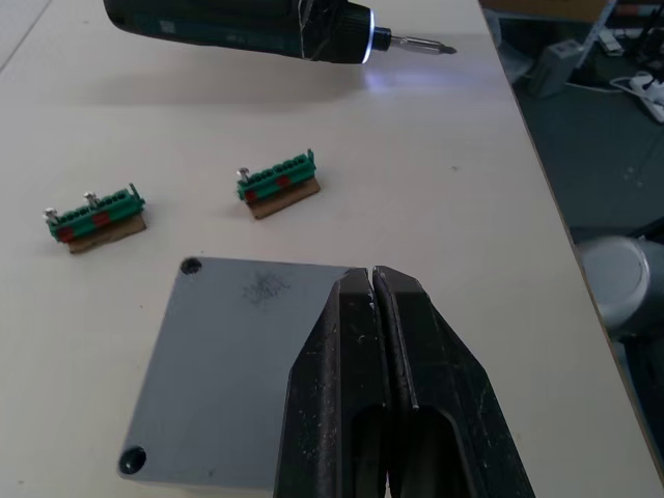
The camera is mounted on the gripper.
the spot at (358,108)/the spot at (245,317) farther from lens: the spot at (358,108)
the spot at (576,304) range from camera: 212mm
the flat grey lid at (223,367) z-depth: 135mm
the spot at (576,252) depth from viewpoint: 230mm
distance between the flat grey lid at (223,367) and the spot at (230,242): 105mm
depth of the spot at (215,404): 129mm
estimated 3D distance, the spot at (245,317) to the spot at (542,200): 198mm
